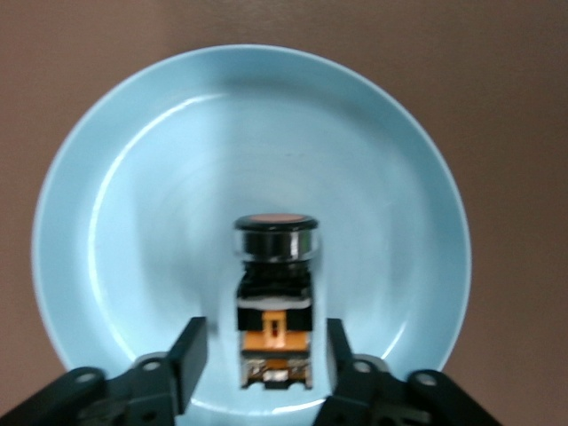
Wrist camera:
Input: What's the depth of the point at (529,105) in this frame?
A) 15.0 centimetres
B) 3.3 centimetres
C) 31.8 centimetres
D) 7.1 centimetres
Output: A
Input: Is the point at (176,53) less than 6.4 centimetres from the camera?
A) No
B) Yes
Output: A
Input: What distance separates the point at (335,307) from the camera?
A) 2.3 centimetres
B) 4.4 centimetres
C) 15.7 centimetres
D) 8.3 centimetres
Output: C
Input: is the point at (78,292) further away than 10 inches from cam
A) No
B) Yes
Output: A
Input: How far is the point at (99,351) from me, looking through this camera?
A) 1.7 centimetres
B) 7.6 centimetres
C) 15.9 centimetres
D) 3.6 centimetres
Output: C
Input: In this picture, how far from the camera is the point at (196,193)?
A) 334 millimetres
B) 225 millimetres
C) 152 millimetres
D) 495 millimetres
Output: C
